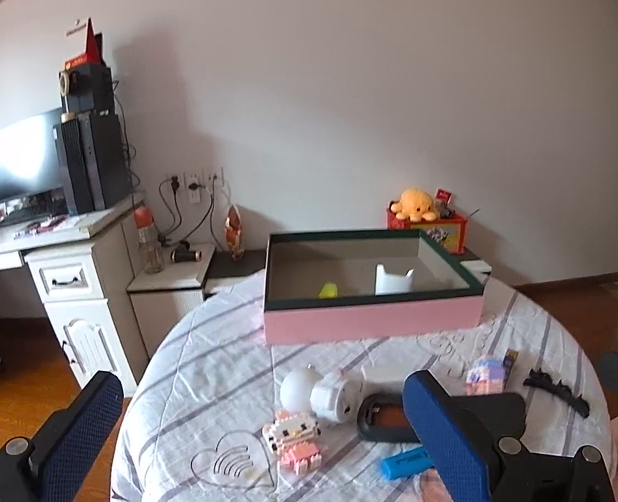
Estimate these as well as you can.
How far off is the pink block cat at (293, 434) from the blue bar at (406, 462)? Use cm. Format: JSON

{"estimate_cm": 9.4}

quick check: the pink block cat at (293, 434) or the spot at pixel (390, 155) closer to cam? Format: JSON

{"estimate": "pink block cat at (293, 434)"}

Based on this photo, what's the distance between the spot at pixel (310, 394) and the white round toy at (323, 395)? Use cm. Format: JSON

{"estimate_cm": 1.8}

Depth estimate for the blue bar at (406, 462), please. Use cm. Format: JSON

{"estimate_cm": 22.0}

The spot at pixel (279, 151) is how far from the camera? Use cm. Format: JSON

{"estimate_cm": 140.7}

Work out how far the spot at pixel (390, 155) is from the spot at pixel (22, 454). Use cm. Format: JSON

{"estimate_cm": 156.4}

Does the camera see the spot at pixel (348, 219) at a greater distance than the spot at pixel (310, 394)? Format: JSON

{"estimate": true}

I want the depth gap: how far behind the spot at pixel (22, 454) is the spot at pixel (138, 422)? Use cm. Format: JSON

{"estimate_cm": 21.9}

